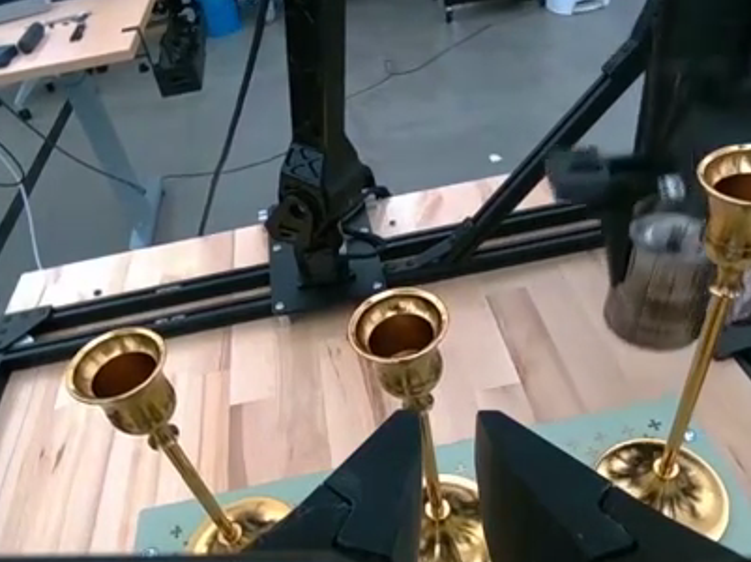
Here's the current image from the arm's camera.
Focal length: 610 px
Q: in the gripper's frame, how should the end effector translate to align with the gold stem at (725, 287)? A rough figure will do. Answer: Shift it 0.10 meters to the right and 0.00 meters up.
Would the gripper still be short of the gold stem at (725, 287) after advancing 0.05 meters in the direction it points? Answer: Yes
